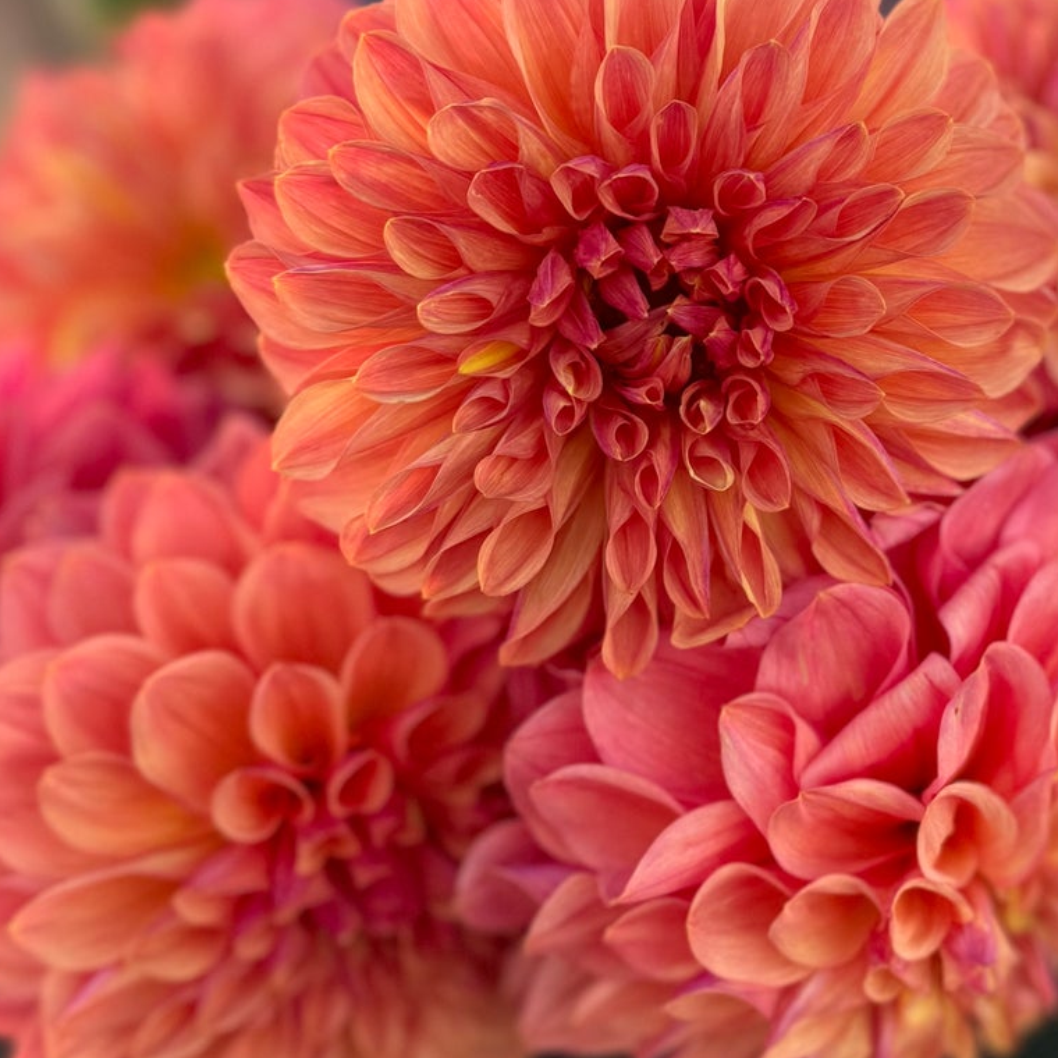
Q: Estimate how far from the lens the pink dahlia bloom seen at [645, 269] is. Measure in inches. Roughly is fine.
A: 23
